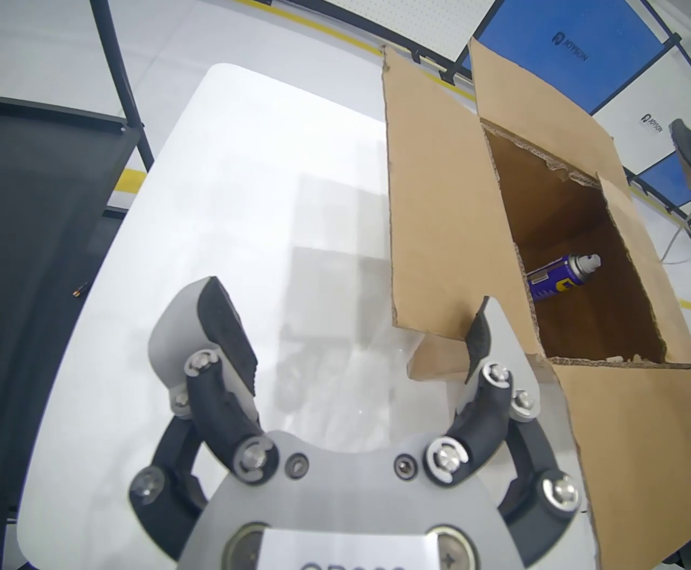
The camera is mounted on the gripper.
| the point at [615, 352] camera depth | 0.333 m |
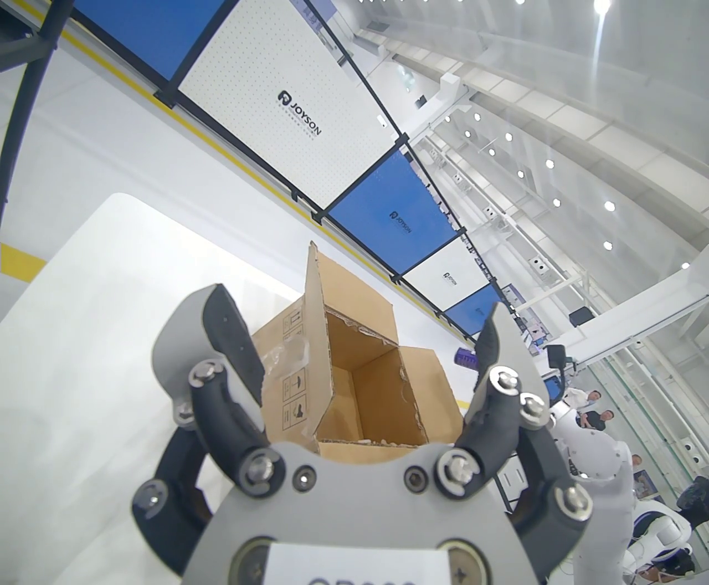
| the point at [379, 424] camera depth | 0.589 m |
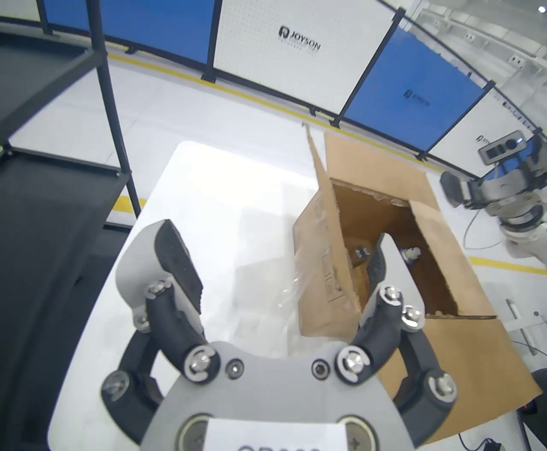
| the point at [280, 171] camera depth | 0.587 m |
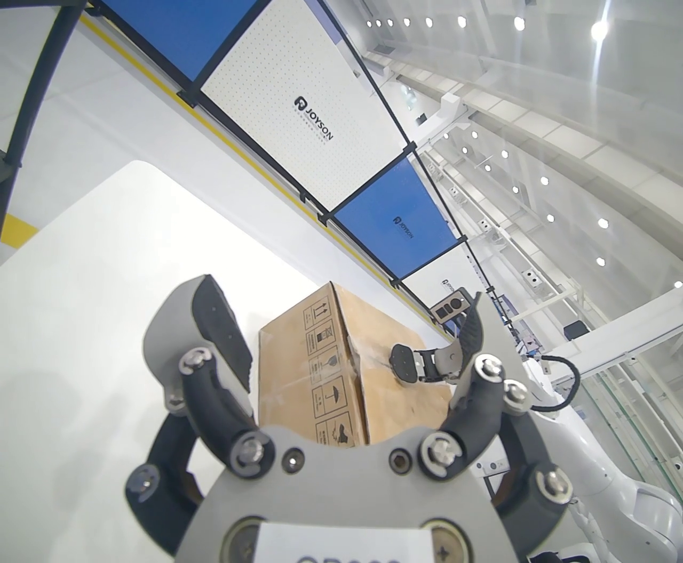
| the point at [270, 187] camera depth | 2.157 m |
